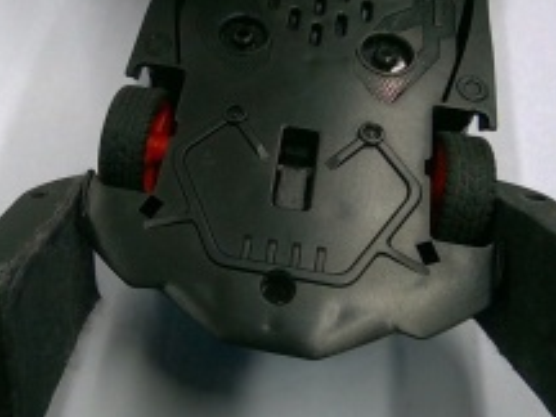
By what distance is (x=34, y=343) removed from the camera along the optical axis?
70 mm

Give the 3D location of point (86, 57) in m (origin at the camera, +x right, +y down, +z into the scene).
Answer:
(-0.051, -0.040, 0.142)

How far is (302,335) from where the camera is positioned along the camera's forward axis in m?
0.074

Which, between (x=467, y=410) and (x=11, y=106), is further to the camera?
(x=11, y=106)

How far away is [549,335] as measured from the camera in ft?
0.251

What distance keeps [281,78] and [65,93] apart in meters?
0.071

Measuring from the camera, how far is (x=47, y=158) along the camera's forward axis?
127 mm

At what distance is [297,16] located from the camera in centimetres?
9.7

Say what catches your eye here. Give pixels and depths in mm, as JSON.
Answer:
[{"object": "toy car", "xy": [302, 109], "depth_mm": 88}]

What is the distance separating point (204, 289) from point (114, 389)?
0.044m

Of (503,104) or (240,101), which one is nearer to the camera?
(240,101)

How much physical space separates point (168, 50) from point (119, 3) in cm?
7.1

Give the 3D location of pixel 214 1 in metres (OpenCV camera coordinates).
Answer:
(-0.011, -0.037, 0.096)

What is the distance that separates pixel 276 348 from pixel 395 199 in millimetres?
27

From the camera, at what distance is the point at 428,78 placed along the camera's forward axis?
9.2cm

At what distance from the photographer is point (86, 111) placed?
13.4cm

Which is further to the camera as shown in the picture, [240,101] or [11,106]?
[11,106]

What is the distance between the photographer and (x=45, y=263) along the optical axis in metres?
0.071
